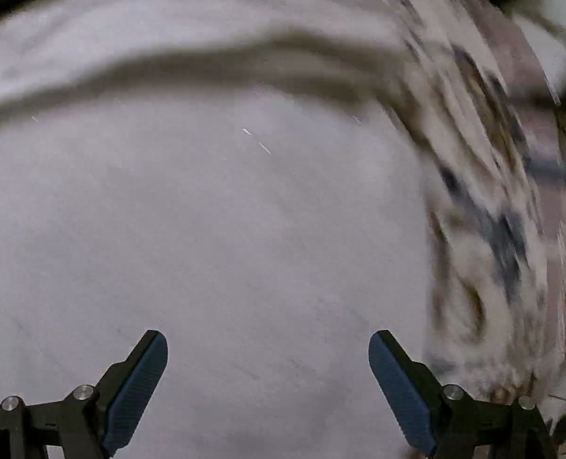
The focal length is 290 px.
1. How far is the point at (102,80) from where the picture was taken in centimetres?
18 cm
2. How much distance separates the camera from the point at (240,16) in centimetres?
20 cm
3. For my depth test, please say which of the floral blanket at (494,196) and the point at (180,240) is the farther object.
the floral blanket
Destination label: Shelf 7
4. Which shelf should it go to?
Shelf 7
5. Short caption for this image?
Gripper over pale fabric
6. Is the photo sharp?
No, the fabric looks motion-blurred while the black gripper fingers are fairly clear.
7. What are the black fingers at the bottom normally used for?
Gripping and holding objects
